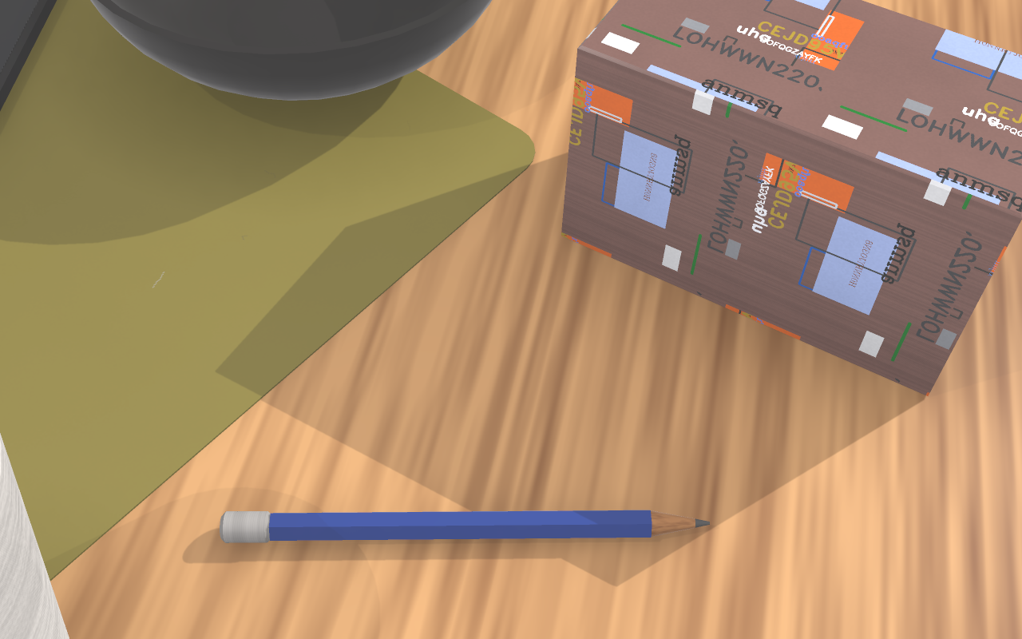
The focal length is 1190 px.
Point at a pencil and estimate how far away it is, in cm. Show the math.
Location: (448, 525)
Edge pixels: (219, 527), (703, 526)
Size in the image = √((703 − 219)² + (527 − 526)²) = 484 px
Physical size ≈ 12.3 cm
Distance = focal length × physical size / size in the image = 1190 × 12.3 / 484 = 30.2 cm
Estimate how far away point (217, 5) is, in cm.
43.3
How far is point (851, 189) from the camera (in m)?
0.30
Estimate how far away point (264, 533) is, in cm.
30.1
